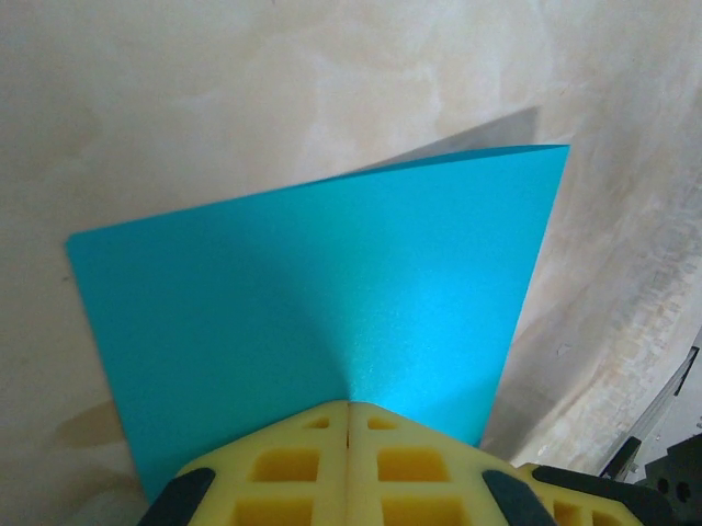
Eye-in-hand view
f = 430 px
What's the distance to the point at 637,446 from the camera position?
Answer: Roughly 45.4 centimetres.
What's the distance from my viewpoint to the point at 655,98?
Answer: Roughly 14.6 centimetres.
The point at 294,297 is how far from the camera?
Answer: Roughly 7.1 centimetres.
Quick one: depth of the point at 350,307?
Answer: Roughly 8.0 centimetres.
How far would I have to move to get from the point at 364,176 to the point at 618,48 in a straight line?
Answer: Roughly 9.6 centimetres.
